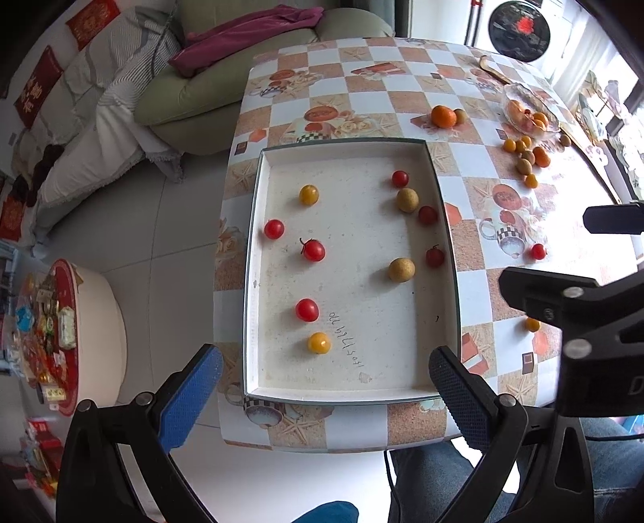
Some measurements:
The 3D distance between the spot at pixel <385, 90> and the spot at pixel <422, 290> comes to 0.340 m.
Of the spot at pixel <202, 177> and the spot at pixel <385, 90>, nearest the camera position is the spot at pixel <385, 90>.
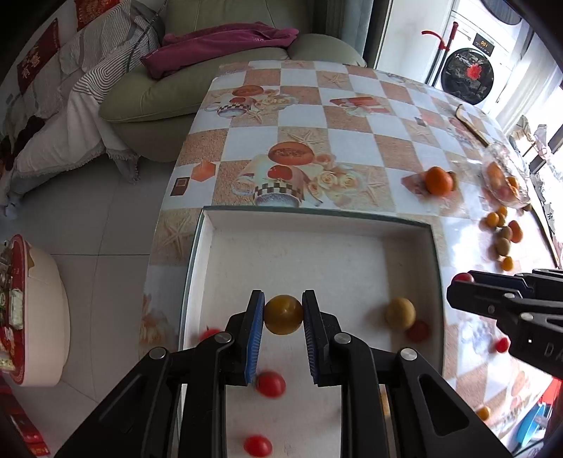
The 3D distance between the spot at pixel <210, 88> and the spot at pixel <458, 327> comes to 0.514 m.
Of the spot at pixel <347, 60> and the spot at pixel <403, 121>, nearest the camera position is the spot at pixel <403, 121>.
